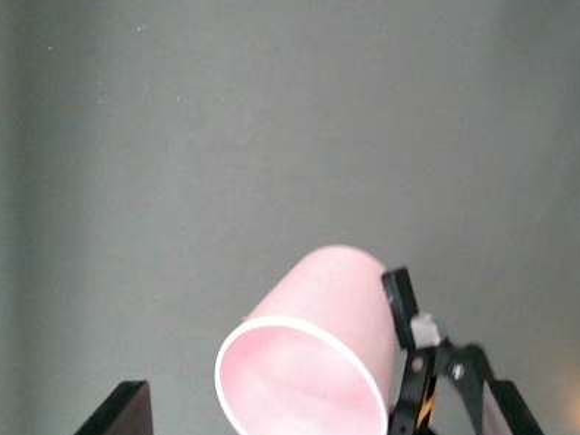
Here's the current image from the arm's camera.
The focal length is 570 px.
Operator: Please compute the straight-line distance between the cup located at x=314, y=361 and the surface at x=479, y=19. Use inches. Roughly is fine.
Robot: about 16 inches
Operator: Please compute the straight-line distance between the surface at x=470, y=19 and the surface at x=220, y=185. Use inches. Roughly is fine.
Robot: about 13 inches
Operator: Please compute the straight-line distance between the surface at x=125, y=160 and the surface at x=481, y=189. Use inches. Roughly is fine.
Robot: about 16 inches
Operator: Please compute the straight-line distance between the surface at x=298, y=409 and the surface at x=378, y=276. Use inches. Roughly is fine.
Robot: about 3 inches
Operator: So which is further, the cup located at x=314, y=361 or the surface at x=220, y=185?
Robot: the surface at x=220, y=185
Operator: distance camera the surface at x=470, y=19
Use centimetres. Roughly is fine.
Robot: about 54 centimetres
